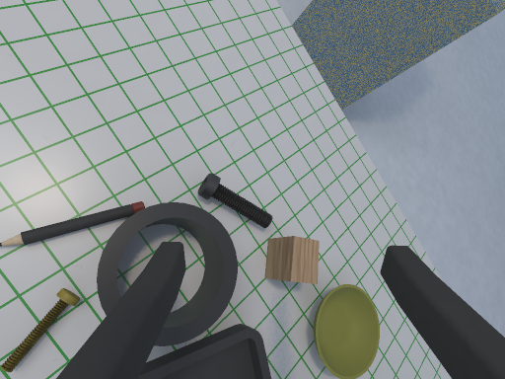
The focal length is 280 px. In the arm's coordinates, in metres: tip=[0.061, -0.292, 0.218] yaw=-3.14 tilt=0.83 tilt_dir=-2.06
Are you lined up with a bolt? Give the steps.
Bolt: pixel (233, 200)
Spot straight below the gripper: (188, 258)
Offset right in the image: about 0.034 m
Offset up in the image: about 0.054 m
Image right, in the arm's axes = (cos(yaw), sin(yaw)) = (cos(-3.14), sin(-3.14)) = (-1.000, -0.002)
Image up, in the arm's axes = (-sin(yaw), cos(yaw)) = (0.002, -1.000)
Move = offset right * image right + offset up * image up = 0.034 * (-1.000, -0.002) + 0.054 * (0.002, -1.000) = (-0.034, -0.054) m
Target = tip + move = (0.061, -0.292) + (-0.034, -0.054) = (0.027, -0.346) m
Distance to move = sqrt((-0.034)^2 + (-0.054)^2) = 0.064 m
Lined up (within 0.02 m)? 0.064 >= 0.02, so no
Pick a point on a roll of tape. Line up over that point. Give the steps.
Roll of tape: pixel (213, 275)
Spot straight below the gripper: (188, 258)
Offset right in the image: about 0.015 m
Offset up in the image: about -0.014 m
Image right, in the arm's axes = (cos(yaw), sin(yaw)) = (cos(-3.14), sin(-3.14)) = (-1.000, -0.002)
Image up, in the arm's axes = (-sin(yaw), cos(yaw)) = (0.002, -1.000)
Move = offset right * image right + offset up * image up = 0.015 * (-1.000, -0.002) + (-0.014) * (0.002, -1.000) = (-0.015, 0.014) m
Target = tip + move = (0.061, -0.292) + (-0.015, 0.014) = (0.046, -0.278) m
Distance to move = sqrt((-0.015)^2 + 0.014^2) = 0.021 m
Lined up already (within 0.02 m)? 0.021 >= 0.02, so no
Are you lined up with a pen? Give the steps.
Pen: pixel (73, 225)
Spot straight below the gripper: (188, 258)
Offset right in the image: about -0.092 m
Offset up in the image: about 0.021 m
Image right, in the arm's axes = (cos(yaw), sin(yaw)) = (cos(-3.14), sin(-3.14)) = (-1.000, -0.002)
Image up, in the arm's axes = (-sin(yaw), cos(yaw)) = (0.002, -1.000)
Move = offset right * image right + offset up * image up = -0.092 * (-1.000, -0.002) + 0.021 * (0.002, -1.000) = (0.092, -0.021) m
Target = tip + move = (0.061, -0.292) + (0.092, -0.021) = (0.153, -0.313) m
Distance to move = sqrt(0.092^2 + (-0.021)^2) = 0.094 m
Lined up (within 0.02 m)? 0.094 >= 0.02, so no
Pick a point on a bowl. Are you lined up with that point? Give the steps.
Bowl: pixel (346, 332)
Spot straight below the gripper: (188, 258)
Offset right in the image: about 0.186 m
Offset up in the image: about -0.077 m
Image right, in the arm's axes = (cos(yaw), sin(yaw)) = (cos(-3.14), sin(-3.14)) = (-1.000, -0.002)
Image up, in the arm's axes = (-sin(yaw), cos(yaw)) = (0.002, -1.000)
Move = offset right * image right + offset up * image up = 0.186 * (-1.000, -0.002) + (-0.077) * (0.002, -1.000) = (-0.186, 0.077) m
Target = tip + move = (0.061, -0.292) + (-0.186, 0.077) = (-0.125, -0.215) m
Distance to move = sqrt((-0.186)^2 + 0.077^2) = 0.201 m
Lined up (within 0.02 m)? 0.201 >= 0.02, so no
